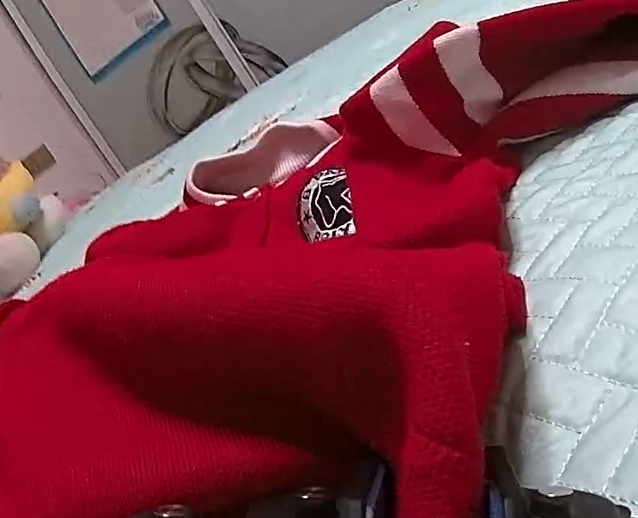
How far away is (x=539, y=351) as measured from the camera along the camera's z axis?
0.179m

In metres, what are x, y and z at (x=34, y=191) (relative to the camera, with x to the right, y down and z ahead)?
(-0.692, -0.171, 1.442)

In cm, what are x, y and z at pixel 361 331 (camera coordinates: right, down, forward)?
(0.8, 1.3, 11.8)

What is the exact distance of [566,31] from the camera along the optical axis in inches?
10.92

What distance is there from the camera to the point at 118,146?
8.652 ft

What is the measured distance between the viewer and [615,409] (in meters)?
0.143

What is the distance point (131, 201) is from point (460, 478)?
1081 mm

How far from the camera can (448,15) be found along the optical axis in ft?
2.529

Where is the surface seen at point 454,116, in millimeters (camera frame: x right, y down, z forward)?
(64, -70, 304)

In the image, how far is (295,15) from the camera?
228.9 centimetres

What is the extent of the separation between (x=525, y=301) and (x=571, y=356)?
0.116ft

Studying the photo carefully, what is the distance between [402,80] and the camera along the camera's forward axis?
11.95 inches

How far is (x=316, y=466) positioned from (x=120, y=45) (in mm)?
2605

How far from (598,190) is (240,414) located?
0.166 metres

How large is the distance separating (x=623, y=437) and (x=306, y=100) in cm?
73.1

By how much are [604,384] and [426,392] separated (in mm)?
70

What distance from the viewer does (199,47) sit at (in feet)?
7.861

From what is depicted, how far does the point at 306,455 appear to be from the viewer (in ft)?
0.427
